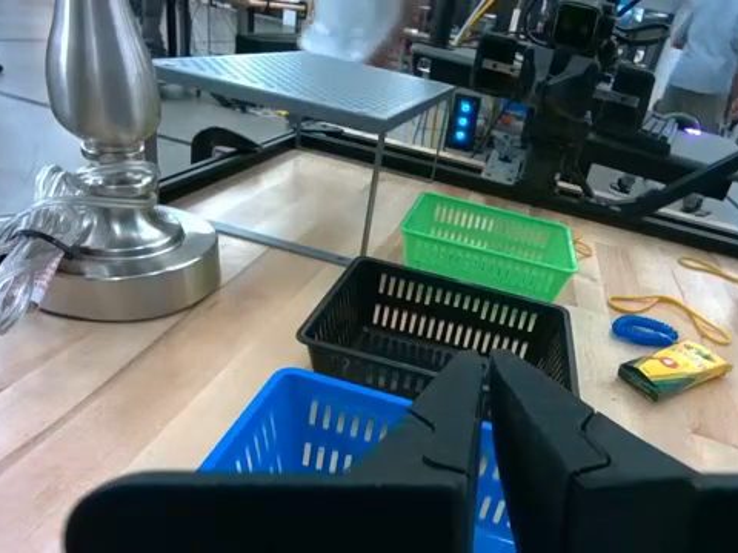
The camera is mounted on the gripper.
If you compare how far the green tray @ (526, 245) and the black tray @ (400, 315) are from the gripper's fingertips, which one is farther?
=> The green tray.
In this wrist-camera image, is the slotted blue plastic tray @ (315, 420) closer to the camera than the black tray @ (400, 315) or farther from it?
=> Closer.
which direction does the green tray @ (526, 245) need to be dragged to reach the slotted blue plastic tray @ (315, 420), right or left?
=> Left.
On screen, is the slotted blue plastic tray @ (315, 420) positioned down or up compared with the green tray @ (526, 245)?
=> Down.
